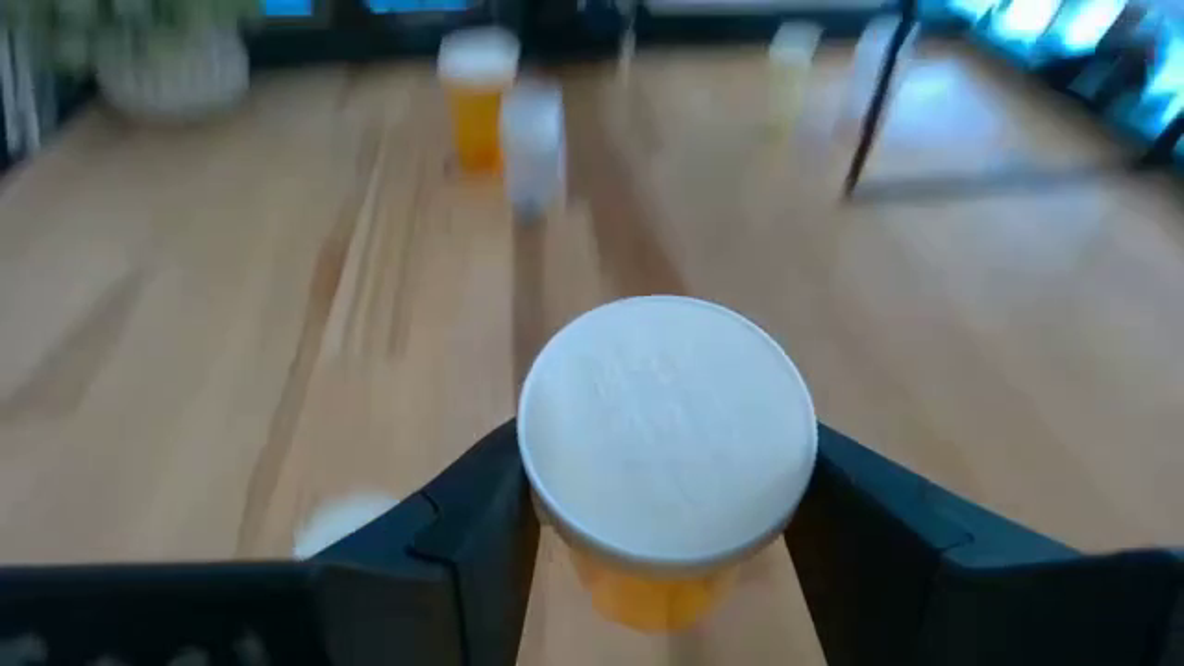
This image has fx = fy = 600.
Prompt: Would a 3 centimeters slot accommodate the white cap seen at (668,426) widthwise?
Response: no

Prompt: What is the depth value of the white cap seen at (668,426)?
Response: 8.4 centimeters

